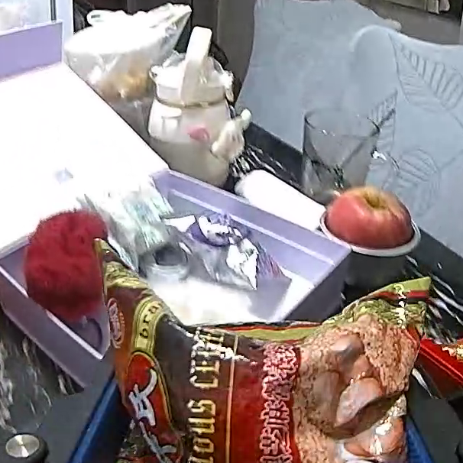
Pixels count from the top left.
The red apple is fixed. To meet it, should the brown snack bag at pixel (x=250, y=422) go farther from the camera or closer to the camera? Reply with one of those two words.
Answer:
Farther
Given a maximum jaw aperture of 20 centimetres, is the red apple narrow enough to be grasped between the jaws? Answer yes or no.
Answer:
Yes
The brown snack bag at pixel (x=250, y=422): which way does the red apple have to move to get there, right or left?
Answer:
Left
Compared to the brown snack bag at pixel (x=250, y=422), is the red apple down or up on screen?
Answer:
Up
